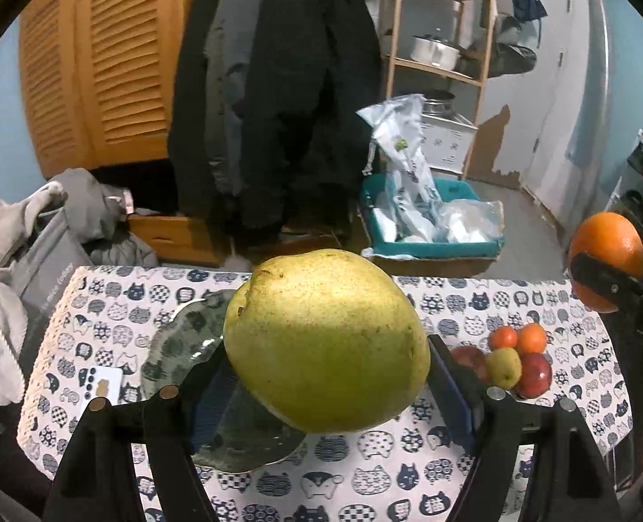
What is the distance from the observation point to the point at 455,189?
0.755 m

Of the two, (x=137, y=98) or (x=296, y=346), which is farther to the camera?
(x=137, y=98)

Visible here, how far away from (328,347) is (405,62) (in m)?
0.794

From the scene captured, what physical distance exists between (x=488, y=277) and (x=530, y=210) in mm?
912

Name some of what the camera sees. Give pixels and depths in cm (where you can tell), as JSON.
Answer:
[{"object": "round orange", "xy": [609, 247]}, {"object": "clear glass plate", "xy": [185, 341]}, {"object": "cat-patterned tablecloth", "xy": [378, 489], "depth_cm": 22.0}, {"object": "large yellow-green pear", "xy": [326, 341], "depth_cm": 7.4}]

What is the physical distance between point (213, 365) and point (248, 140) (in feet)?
1.642

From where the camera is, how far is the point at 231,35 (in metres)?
0.379

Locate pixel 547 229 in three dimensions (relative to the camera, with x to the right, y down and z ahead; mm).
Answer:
(1424, -203, 1302)

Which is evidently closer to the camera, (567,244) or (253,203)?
(253,203)

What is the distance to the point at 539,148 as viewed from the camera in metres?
1.338

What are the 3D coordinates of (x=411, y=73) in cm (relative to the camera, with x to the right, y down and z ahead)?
(32.5, -69.8, 81.0)

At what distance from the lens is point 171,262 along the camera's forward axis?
91.6cm

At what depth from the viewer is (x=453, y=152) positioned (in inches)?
28.35

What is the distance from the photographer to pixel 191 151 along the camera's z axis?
54.0 centimetres

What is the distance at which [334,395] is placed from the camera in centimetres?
7.5

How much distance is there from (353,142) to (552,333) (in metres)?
0.591

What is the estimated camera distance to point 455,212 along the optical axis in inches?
23.74

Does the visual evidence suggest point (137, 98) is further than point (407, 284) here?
Yes
